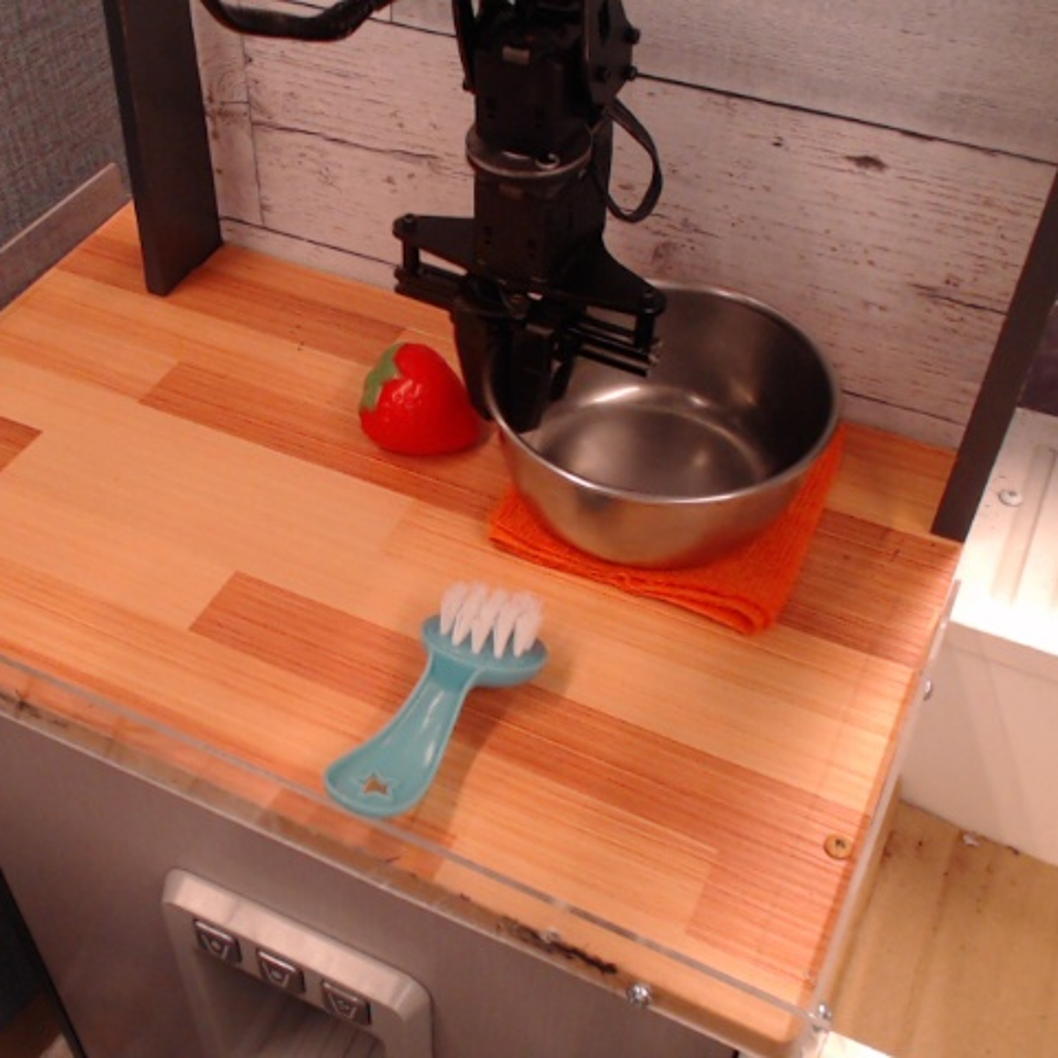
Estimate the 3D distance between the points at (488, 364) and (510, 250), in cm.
5.4
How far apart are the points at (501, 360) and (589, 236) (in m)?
0.058
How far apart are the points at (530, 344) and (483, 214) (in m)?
0.048
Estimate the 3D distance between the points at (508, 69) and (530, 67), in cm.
0.7
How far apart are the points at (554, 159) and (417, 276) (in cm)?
8.5
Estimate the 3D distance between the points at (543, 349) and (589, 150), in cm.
7.0
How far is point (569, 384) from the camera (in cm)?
49.8
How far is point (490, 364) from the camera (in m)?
0.489
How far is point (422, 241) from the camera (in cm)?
46.8
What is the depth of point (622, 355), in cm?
45.7
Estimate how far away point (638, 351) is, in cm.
45.2
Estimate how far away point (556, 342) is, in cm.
45.7
